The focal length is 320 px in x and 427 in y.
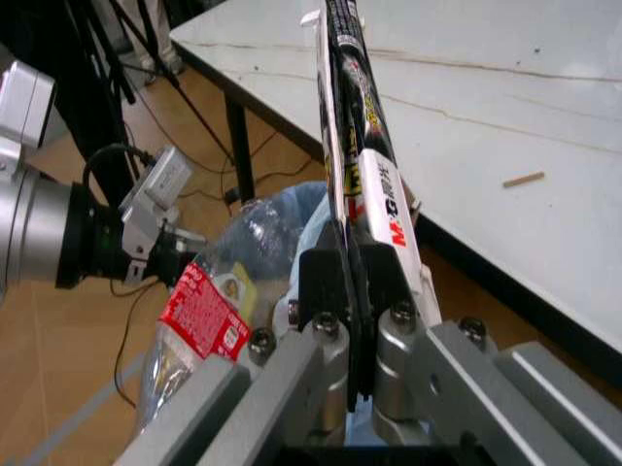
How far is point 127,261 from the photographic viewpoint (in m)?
0.277

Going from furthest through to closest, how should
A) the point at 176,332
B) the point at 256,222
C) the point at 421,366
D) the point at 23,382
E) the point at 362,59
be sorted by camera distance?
the point at 23,382
the point at 256,222
the point at 176,332
the point at 362,59
the point at 421,366

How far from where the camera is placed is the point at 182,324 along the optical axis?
0.234m

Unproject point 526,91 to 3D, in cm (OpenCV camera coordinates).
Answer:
(24.2, -11.7, 34.3)

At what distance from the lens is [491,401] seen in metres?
0.061

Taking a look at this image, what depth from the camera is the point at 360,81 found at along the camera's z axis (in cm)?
16.8

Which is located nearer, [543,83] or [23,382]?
[543,83]

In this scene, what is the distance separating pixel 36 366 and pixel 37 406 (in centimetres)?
16.6

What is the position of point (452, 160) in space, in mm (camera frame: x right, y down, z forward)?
(143, -53, 308)

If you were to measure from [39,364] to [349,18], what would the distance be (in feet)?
5.642

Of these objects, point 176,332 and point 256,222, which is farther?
point 256,222

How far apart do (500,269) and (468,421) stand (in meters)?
0.201

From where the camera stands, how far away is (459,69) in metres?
0.396

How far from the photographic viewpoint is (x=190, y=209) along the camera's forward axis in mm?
1624

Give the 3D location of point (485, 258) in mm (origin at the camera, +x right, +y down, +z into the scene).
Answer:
(137, 15, 241)

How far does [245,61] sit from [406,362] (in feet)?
1.794

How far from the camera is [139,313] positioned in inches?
55.11

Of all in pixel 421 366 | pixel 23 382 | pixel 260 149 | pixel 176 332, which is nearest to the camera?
pixel 421 366

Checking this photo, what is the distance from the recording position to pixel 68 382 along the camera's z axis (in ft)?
4.120

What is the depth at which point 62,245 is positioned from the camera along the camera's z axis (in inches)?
9.70

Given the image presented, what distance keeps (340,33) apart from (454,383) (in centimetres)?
16.0

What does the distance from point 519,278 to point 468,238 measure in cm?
4.2

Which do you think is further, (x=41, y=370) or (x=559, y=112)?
(x=41, y=370)
